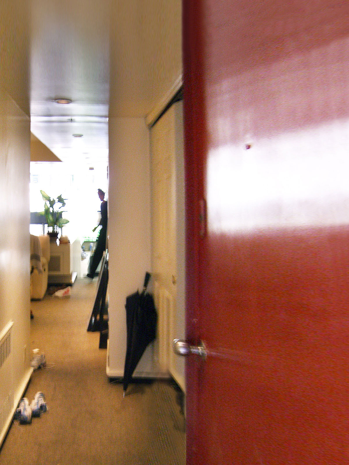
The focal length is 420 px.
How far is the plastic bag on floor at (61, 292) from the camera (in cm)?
673.8
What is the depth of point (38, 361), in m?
3.85
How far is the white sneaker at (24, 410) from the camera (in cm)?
295.9
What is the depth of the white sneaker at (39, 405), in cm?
309.2
